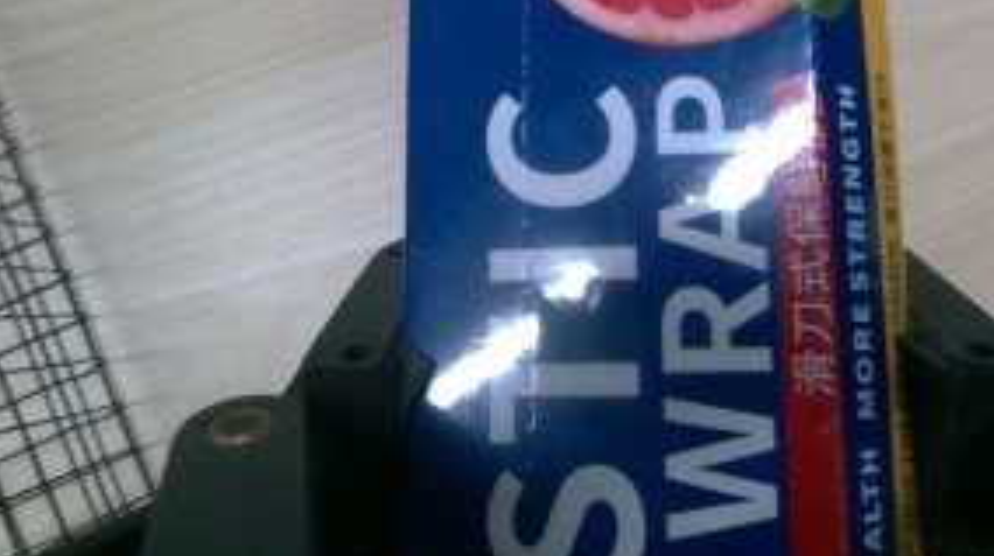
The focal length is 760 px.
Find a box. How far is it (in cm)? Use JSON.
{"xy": [659, 508], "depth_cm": 7.2}
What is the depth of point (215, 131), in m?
0.220
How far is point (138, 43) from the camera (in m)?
0.220
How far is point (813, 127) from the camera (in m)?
0.078
